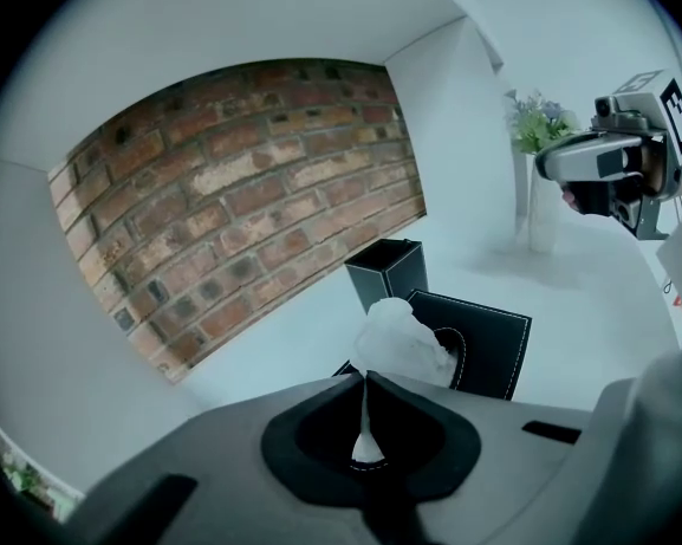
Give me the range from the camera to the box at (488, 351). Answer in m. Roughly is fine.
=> 0.10 m.
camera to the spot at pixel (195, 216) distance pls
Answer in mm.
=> 263 mm.
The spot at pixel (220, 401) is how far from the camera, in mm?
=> 251 mm.
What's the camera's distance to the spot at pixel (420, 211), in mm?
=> 534 mm.
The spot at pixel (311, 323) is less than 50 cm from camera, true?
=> Yes.
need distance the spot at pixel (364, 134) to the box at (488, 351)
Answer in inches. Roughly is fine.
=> 19 in.
